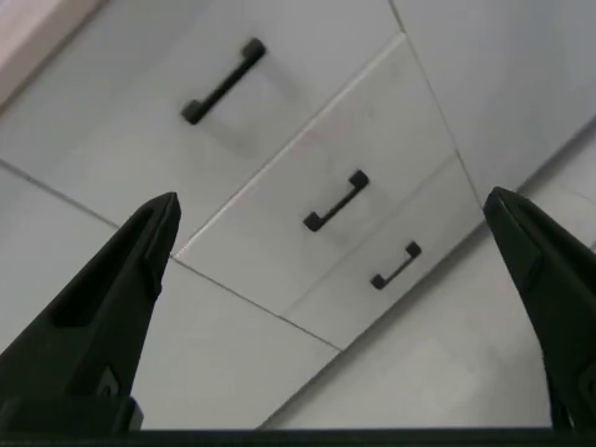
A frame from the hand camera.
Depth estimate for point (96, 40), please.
I'd say 34.2 cm.
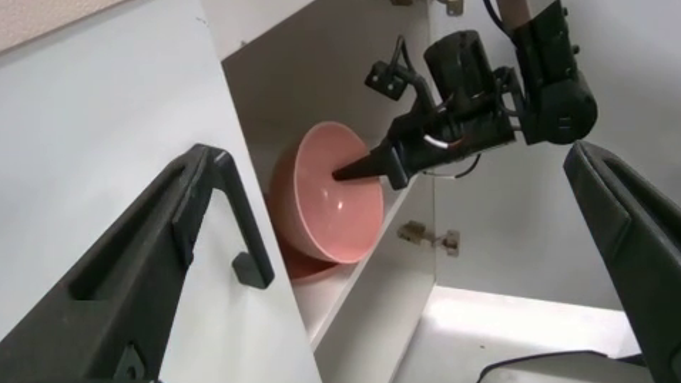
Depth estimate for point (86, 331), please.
I'd say 7.5 cm.
